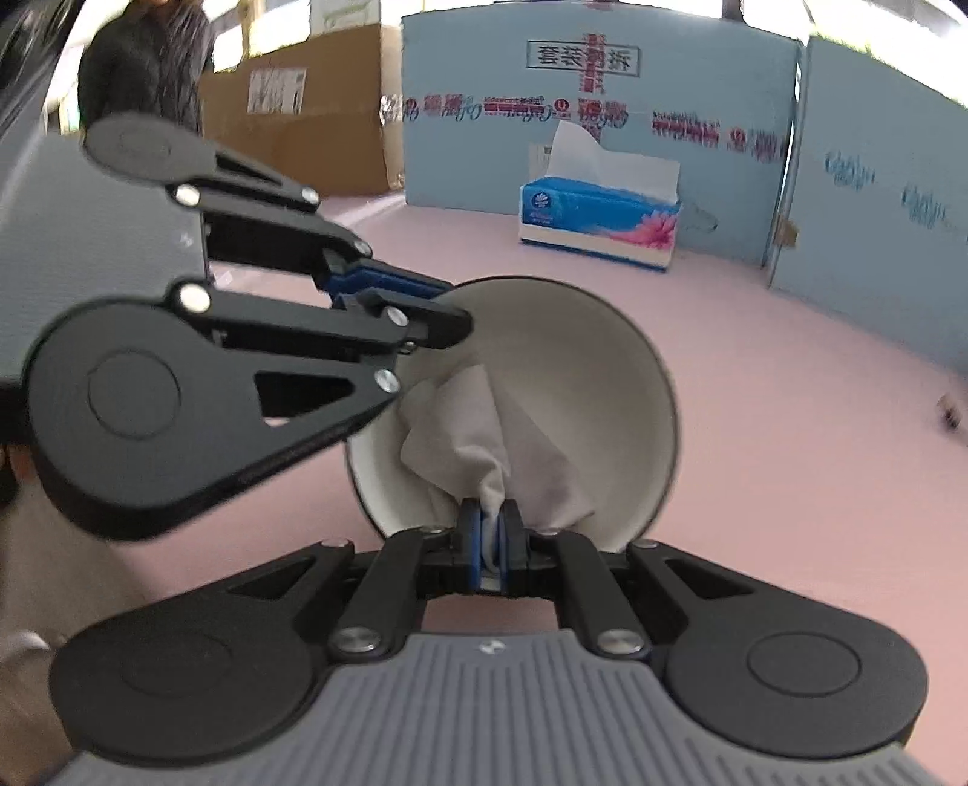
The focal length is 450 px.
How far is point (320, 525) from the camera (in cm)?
17.8
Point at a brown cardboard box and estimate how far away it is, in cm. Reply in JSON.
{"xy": [314, 110], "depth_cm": 54.8}
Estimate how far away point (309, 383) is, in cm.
9.0
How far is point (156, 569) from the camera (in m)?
0.151
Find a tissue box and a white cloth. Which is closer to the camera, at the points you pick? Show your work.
Tissue box: pixel (566, 214), depth ~ 39.9 cm
White cloth: pixel (472, 440), depth ~ 13.9 cm
Depths: 13.9 < 39.9
Answer: white cloth
